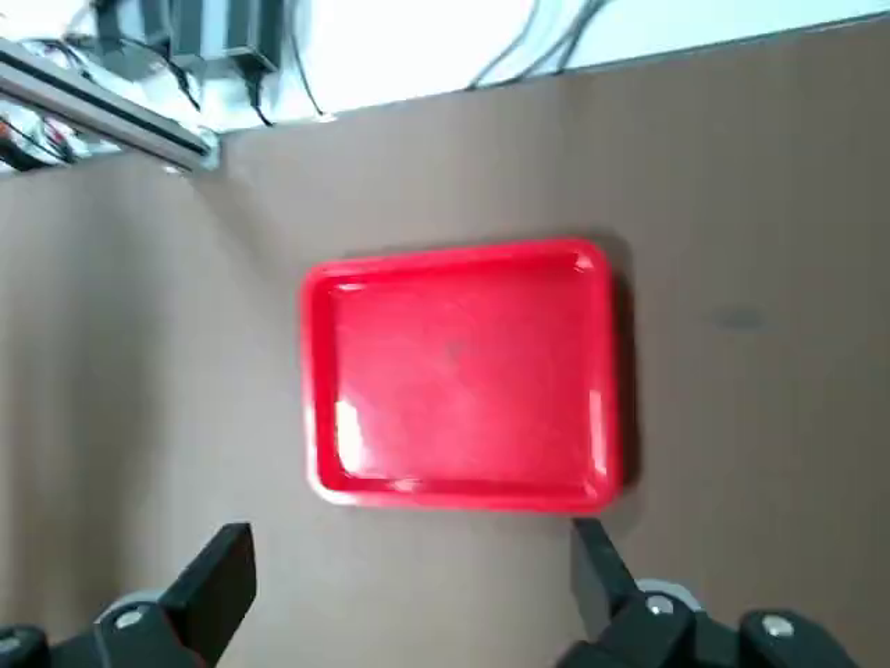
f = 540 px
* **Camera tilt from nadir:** 17 deg
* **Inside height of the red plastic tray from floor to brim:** 3.1 cm
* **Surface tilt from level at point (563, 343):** 1 deg
